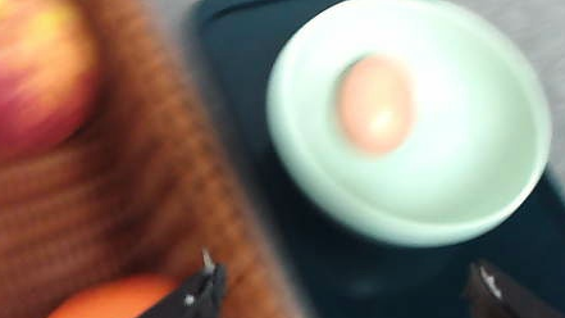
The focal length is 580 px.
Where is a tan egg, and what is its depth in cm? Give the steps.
Pixel: (374, 103)
Endpoints: (376, 55), (376, 154)
Apparent span = 154 - 55 = 99 px
True span ≈ 5.7 cm
Distance from the camera = focal length · true span / apparent span = 580 · 5.7 / 99 = 33.4 cm
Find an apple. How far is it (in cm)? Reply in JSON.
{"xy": [12, 81], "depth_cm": 23.8}
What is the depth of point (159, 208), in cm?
26.9
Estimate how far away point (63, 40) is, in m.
0.25
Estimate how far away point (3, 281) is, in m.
0.26
